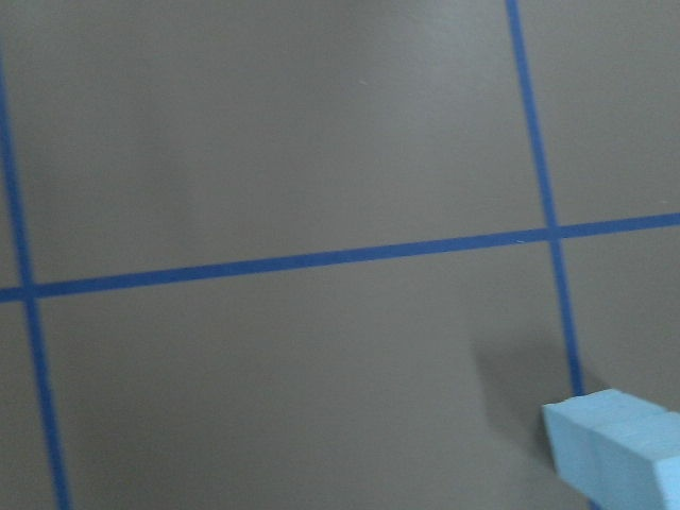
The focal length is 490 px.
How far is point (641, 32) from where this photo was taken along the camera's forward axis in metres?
0.402

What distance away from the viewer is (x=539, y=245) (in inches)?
15.35

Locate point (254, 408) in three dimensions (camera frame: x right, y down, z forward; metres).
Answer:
(-0.063, 0.112, 0.366)

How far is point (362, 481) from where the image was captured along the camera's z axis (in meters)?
0.371

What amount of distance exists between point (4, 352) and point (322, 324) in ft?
0.745

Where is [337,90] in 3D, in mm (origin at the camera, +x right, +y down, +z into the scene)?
(-2, -127, 377)

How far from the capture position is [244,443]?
0.364 meters

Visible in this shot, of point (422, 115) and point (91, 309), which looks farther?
point (422, 115)

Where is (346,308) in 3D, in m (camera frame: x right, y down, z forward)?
(0.005, 0.039, 0.374)

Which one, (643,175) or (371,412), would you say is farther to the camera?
(643,175)

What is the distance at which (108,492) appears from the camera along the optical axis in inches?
13.94

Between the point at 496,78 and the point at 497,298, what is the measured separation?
0.173 m

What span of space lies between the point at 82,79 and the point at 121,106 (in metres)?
0.034

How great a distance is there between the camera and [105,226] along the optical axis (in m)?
0.358

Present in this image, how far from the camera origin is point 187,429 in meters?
0.361

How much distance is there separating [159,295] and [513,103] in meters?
0.309

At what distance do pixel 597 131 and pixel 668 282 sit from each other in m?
0.136

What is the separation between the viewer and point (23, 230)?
0.353 metres

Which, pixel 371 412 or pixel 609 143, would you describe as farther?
pixel 609 143

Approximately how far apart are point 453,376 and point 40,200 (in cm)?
33.2

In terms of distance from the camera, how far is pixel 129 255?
360mm
